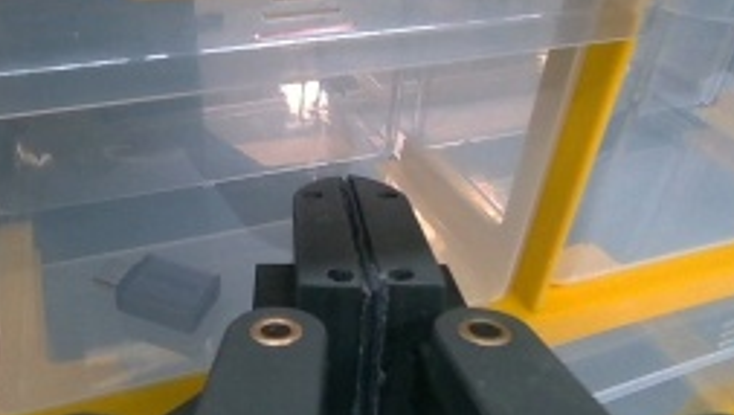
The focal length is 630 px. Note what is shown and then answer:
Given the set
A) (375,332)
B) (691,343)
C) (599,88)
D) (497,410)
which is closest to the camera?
(497,410)

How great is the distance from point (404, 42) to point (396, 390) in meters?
0.048

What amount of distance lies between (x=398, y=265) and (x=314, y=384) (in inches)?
1.03

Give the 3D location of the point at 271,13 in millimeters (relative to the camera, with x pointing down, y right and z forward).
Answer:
(-25, -12, 80)

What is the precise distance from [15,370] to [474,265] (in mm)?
90

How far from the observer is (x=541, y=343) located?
0.076m

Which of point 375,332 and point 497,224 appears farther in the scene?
point 497,224

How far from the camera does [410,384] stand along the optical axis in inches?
3.42

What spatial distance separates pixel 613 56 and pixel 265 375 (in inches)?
3.26

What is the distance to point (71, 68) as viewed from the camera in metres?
0.072

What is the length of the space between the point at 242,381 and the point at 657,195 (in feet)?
0.387

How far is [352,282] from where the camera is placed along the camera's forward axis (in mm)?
84

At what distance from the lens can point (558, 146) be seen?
12.7cm

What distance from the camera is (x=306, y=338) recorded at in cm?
7.2

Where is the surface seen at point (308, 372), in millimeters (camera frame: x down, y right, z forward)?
(17, -6, 66)

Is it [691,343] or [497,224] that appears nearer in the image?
[497,224]

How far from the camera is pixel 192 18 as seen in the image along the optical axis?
76mm

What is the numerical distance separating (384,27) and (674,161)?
0.284 feet

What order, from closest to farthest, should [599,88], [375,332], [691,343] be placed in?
[375,332]
[599,88]
[691,343]

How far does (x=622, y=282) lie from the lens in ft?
0.525

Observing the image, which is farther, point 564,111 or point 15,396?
point 564,111

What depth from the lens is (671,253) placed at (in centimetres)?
16.7

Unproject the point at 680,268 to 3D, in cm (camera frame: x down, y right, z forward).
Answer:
(1.5, 7.6, 16.7)
